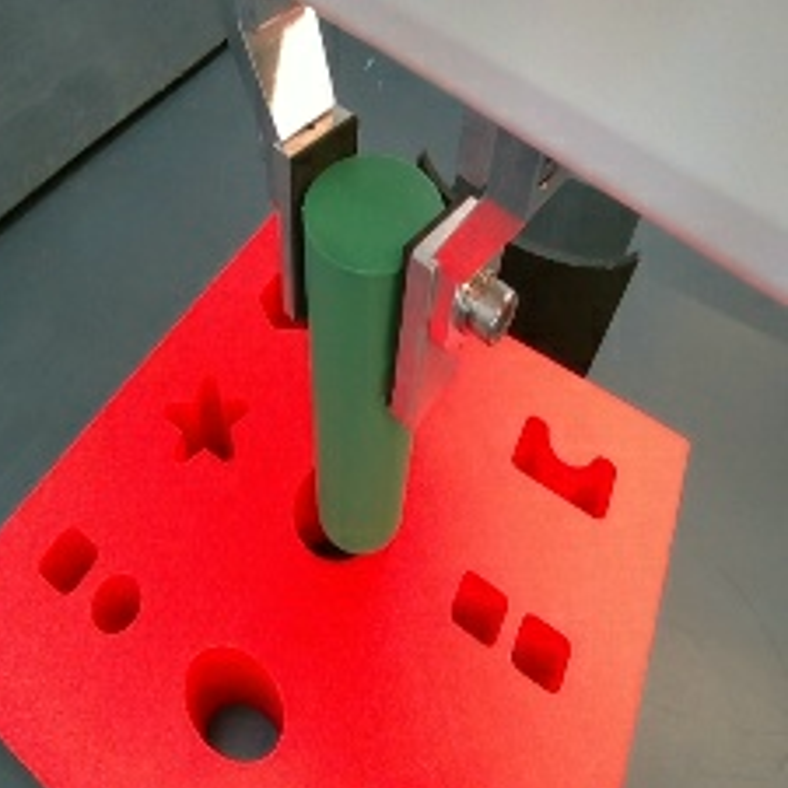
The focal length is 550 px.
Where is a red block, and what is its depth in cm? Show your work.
Pixel: (467, 688)
Endpoints: (56, 462), (621, 779)
Span in the image = sqrt((621 - 56)^2 + (779 - 462)^2) = 648 px
True span ≈ 22.8 cm
Depth = focal length * true span / span in the image = 550 * 22.8 / 648 = 19.4 cm
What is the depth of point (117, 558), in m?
0.208
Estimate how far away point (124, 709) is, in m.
0.183
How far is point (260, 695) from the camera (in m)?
0.213
